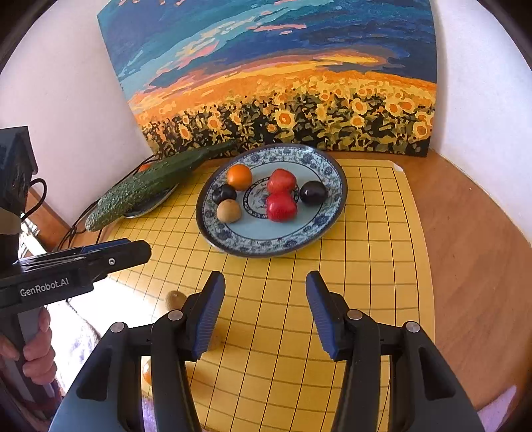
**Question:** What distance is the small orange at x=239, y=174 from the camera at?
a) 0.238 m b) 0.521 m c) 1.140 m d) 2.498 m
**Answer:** a

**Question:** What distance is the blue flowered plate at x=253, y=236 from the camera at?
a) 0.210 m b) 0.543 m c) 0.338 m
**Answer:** a

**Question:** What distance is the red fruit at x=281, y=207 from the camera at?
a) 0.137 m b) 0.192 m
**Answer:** b

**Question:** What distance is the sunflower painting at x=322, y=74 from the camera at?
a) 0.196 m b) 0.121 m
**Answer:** a

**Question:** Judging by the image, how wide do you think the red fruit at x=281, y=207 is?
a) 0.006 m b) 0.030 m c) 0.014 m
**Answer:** b

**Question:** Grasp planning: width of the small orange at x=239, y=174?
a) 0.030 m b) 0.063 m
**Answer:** a

